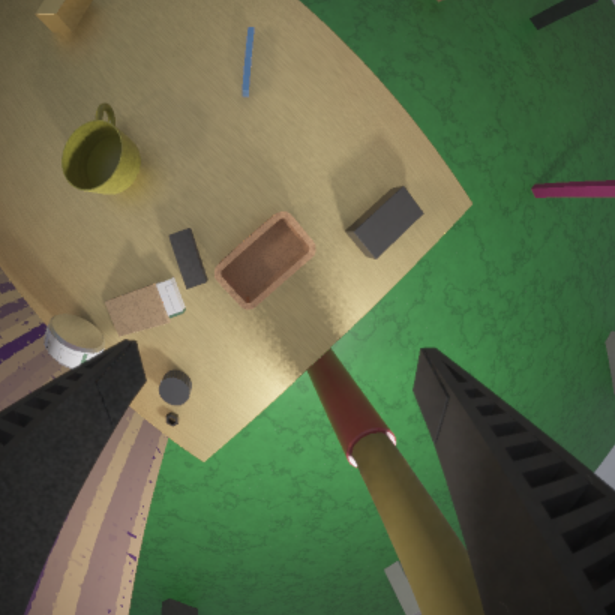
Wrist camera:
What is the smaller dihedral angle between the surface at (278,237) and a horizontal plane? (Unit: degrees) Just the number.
0
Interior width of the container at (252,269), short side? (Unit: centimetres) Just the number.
5.2
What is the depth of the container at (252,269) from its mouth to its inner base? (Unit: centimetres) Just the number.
3.9
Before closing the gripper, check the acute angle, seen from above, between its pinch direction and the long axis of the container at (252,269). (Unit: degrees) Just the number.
41
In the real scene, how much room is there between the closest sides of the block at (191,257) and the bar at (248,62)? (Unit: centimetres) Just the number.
18.8
